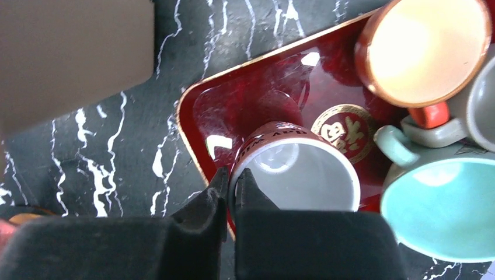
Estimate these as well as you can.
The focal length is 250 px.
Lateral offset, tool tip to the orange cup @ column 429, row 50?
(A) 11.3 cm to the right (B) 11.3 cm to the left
A
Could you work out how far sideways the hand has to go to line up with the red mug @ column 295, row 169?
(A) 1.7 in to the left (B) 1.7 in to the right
B
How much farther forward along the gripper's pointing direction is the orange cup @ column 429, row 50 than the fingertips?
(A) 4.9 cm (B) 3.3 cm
A
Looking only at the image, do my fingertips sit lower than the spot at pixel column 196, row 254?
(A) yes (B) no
B
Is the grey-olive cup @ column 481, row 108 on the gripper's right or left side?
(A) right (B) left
A
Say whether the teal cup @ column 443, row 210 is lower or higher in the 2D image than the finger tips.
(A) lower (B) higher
A
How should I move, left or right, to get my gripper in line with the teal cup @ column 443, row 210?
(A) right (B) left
A
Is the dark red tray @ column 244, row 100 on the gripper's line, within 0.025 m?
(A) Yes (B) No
A
